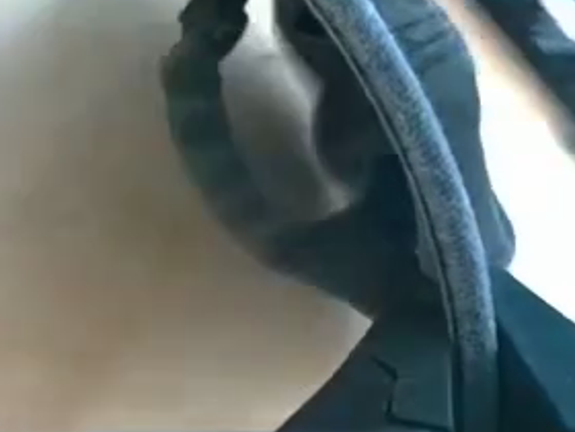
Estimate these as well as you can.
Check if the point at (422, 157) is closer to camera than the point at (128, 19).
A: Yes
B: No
A
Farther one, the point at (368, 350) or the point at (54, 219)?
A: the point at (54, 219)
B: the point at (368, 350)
A
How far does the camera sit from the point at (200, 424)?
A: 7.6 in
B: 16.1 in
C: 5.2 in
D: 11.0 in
A
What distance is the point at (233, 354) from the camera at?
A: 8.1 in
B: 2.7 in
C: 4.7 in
A
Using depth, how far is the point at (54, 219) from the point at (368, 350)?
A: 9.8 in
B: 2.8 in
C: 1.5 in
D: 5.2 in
D
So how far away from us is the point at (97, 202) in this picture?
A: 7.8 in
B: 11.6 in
A
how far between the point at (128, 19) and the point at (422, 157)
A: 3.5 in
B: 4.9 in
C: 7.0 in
C
